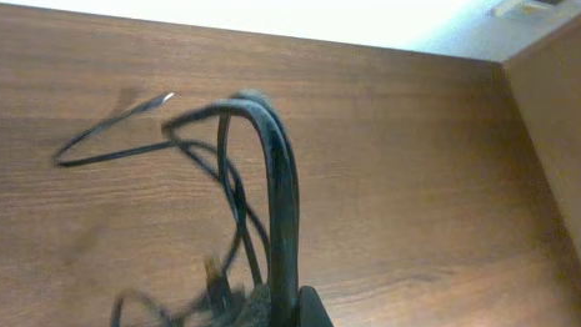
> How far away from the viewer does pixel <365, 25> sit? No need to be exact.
Roughly 0.69 m.
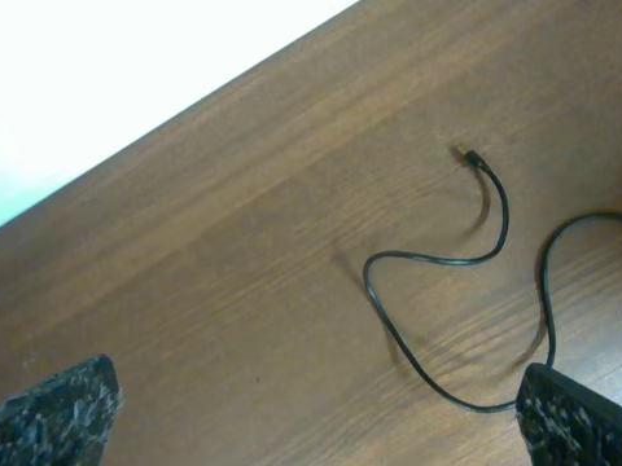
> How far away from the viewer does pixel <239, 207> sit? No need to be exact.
Roughly 0.48 m.
